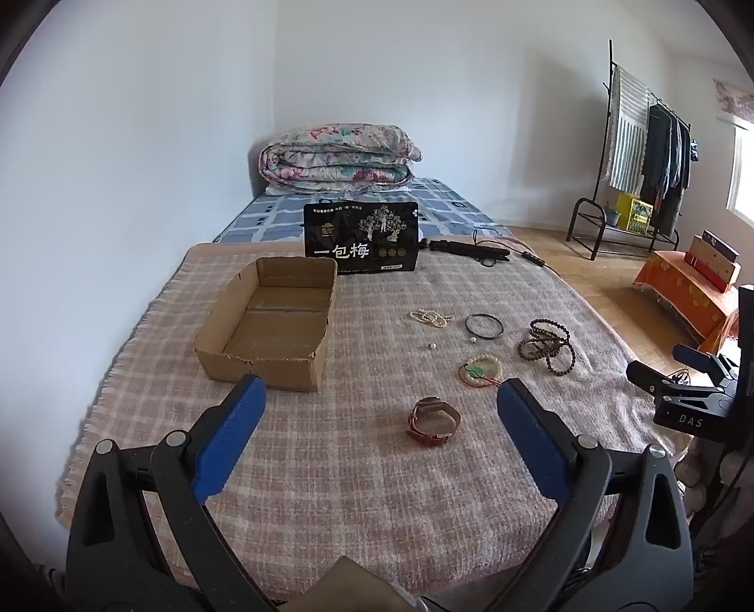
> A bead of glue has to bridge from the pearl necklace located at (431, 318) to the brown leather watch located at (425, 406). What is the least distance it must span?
17.2 centimetres
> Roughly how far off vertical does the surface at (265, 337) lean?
89°
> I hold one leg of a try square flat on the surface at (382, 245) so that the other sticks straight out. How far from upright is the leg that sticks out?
73°
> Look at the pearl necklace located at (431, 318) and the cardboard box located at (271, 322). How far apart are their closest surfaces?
13.3 centimetres
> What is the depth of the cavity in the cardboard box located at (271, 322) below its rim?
5.9 centimetres
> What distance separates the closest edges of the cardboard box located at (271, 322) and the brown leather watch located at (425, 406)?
11.4 centimetres
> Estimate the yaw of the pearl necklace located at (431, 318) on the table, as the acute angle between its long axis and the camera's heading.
72°
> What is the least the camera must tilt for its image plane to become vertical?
36°
